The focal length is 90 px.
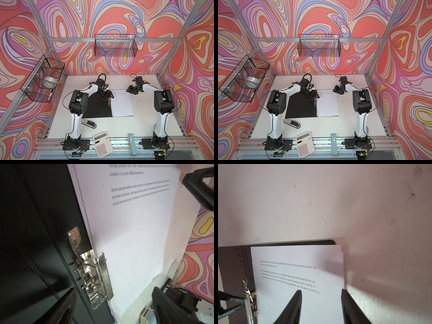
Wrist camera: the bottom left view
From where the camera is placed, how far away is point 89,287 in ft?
0.407

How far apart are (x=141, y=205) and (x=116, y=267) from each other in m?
0.096

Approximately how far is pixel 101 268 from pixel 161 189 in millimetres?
164

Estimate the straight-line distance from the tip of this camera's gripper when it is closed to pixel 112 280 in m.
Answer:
0.053

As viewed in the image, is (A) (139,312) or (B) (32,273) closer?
(B) (32,273)

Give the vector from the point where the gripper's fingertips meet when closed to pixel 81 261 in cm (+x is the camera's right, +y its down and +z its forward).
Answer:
(-3.4, -3.1, 0.8)

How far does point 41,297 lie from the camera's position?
0.294 ft

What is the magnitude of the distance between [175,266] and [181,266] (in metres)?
0.335

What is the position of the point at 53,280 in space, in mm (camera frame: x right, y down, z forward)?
(-52, 33, 91)

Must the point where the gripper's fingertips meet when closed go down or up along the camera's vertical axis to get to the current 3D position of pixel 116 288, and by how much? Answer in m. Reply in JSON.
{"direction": "down", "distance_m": 0.025}

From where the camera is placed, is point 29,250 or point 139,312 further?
point 139,312

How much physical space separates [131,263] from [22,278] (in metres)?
0.144

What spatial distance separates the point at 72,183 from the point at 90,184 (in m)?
0.015

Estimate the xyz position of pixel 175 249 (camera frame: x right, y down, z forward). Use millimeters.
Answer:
(287, 21, 358)

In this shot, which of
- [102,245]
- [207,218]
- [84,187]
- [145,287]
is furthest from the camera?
[207,218]

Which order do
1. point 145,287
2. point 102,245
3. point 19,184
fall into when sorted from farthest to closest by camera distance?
point 145,287
point 102,245
point 19,184

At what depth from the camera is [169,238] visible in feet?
0.875

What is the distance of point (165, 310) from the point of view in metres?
0.069

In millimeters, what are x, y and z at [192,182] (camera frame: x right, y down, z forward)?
(137, -93, 133)

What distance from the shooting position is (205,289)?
22.36 inches

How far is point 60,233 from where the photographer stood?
81 mm

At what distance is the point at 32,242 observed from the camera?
7.2 cm

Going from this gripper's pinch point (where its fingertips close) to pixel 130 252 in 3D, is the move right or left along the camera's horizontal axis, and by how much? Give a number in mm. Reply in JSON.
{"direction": "right", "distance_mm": 36}

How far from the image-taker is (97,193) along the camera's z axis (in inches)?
3.41

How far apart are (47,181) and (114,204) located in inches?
2.45

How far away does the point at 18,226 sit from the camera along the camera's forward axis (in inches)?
2.52

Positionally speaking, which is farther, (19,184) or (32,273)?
(32,273)
